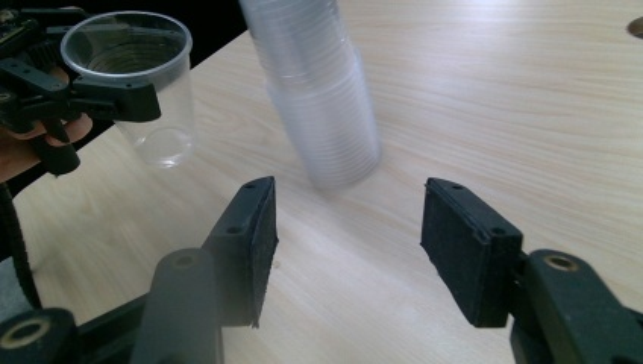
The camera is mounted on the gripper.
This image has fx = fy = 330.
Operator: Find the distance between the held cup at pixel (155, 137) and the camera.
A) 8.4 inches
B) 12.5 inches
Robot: A
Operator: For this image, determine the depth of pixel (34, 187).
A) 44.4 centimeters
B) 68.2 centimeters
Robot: A
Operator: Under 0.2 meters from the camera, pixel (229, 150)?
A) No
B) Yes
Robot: A
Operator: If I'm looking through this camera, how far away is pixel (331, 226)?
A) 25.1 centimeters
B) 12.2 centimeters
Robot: A
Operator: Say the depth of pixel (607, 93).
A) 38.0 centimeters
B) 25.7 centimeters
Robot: B
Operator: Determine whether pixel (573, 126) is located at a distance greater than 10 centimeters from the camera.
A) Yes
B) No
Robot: A
